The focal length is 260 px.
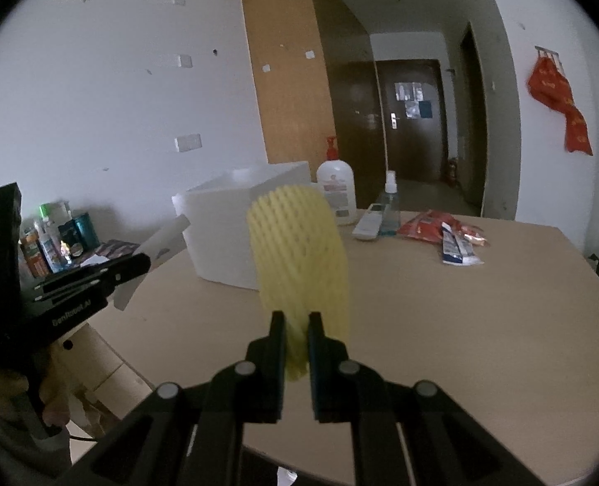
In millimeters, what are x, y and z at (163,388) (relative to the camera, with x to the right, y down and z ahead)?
(-43, 46, 63)

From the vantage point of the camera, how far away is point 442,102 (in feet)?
9.72

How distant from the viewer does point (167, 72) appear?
102.5 centimetres

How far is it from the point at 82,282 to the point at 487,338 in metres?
0.39

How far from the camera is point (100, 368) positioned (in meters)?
0.42

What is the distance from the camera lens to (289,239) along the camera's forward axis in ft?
0.43

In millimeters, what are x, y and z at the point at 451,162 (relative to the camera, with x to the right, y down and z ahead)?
(2325, -1256, 3246)

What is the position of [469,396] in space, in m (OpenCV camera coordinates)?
(0.160, 0.141, 0.164)

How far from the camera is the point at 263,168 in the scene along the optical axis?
0.47 metres

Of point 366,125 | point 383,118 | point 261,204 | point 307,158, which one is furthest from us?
point 383,118

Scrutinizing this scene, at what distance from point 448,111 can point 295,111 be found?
282.7 centimetres

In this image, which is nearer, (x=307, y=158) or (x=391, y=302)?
(x=391, y=302)

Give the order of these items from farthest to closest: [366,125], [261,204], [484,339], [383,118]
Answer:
[383,118], [366,125], [484,339], [261,204]

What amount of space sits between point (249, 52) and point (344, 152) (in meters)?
1.13

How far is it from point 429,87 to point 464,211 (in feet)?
6.79

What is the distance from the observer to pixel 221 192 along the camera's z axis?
31.9cm

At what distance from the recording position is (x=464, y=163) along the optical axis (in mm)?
2728

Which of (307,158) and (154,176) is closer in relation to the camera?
(154,176)

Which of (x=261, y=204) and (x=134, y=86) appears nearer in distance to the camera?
(x=261, y=204)

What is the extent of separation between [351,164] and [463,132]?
2.00 meters

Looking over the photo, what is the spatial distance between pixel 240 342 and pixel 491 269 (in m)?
0.40

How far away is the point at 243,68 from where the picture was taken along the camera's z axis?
1549 mm

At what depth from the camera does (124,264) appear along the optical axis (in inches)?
6.89
